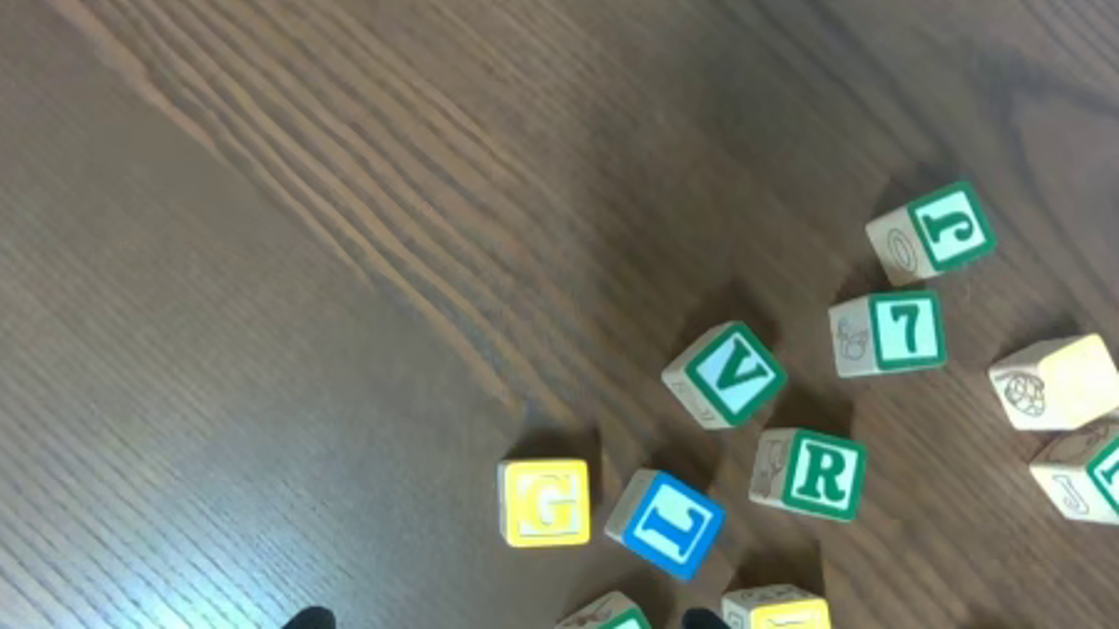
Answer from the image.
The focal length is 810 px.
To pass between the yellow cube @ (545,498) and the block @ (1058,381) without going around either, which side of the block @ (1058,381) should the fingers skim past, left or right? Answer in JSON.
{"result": "left"}
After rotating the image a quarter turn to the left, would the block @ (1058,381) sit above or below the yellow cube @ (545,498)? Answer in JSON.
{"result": "above"}
